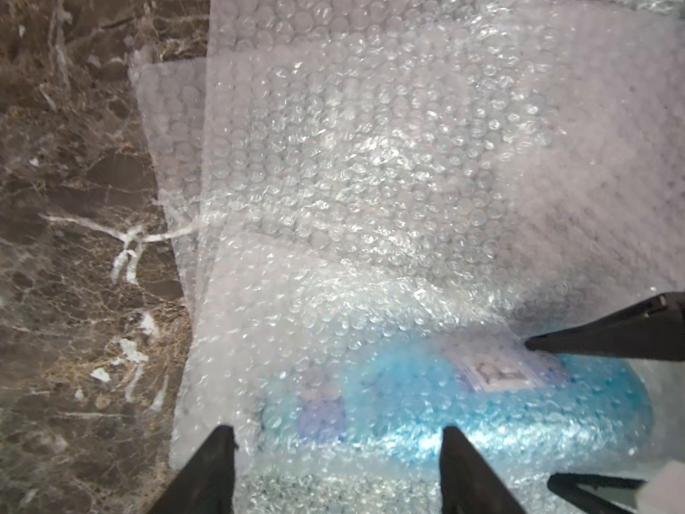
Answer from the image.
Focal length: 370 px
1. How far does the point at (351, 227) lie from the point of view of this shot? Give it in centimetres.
Depth: 21.7 centimetres.
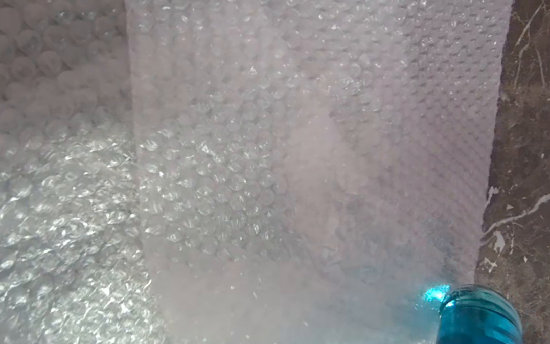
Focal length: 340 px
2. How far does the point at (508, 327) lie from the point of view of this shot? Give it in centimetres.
Depth: 28.3 centimetres.
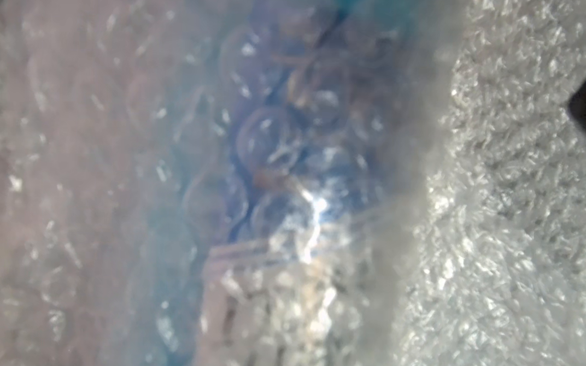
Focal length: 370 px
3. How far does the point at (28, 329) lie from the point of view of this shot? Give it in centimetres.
Depth: 8.8 centimetres.
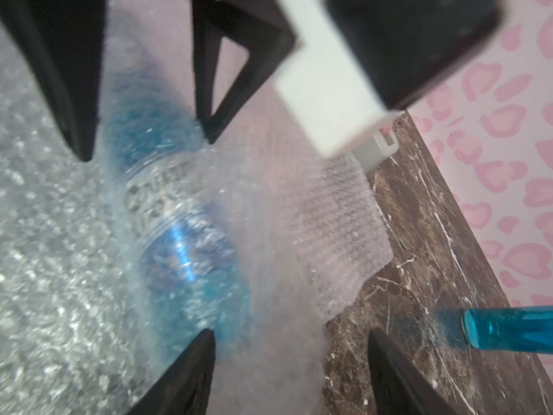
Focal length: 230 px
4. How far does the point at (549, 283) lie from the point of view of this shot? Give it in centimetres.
Depth: 42.6 centimetres.
